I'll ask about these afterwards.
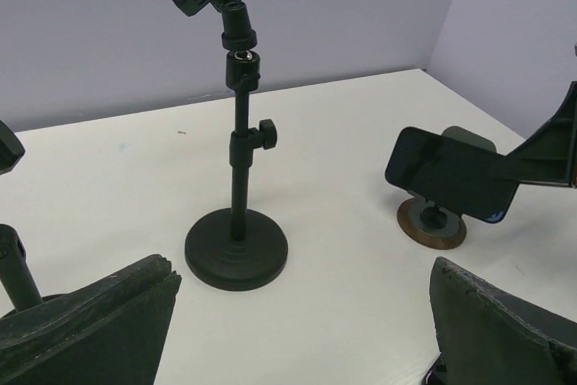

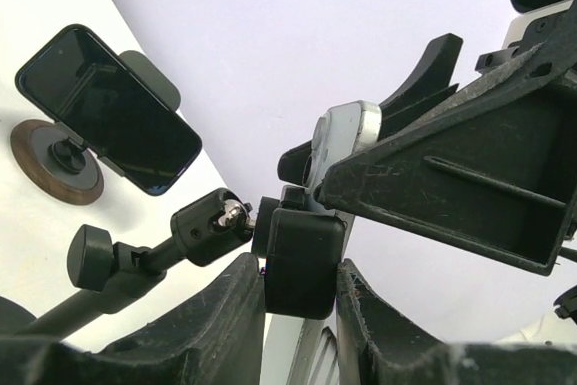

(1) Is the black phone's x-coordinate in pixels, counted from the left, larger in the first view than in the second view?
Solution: yes
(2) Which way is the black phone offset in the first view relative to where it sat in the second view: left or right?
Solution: right
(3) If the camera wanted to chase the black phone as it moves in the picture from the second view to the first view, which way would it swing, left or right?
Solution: right
